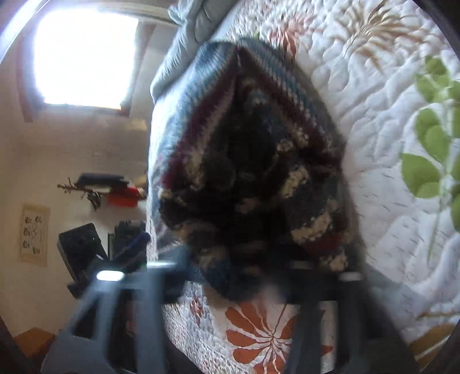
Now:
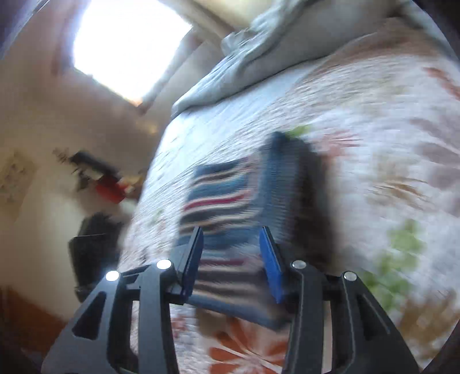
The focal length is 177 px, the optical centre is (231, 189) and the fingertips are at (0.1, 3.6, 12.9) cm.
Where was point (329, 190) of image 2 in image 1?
[304, 68]
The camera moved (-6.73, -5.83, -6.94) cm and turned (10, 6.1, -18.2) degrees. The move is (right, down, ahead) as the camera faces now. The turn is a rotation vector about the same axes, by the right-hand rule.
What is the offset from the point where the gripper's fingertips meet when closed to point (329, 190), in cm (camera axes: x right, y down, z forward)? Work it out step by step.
In image 1: (304, 68)
Lens distortion: too large to triangulate
Depth ≈ 21.2 cm
Right of the camera ≈ 13.2 cm
Down from the camera ≈ 0.1 cm
Offset = (right, down, depth) - fingertips = (13.2, 0.1, 21.2) - (0.1, 3.6, 12.9) = (13.1, -3.5, 8.3) cm
If I closed now, would that point be between the fingertips? no
